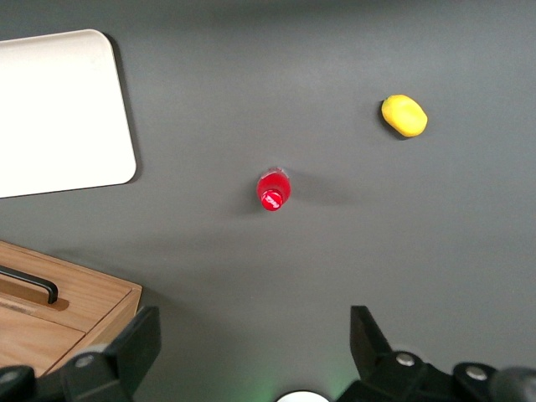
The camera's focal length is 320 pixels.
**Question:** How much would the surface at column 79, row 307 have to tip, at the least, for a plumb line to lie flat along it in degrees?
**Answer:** 2

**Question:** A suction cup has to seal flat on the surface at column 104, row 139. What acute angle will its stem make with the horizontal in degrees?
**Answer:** 90

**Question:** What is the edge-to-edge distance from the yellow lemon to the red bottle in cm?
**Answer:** 19.3

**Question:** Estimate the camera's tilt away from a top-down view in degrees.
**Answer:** 11

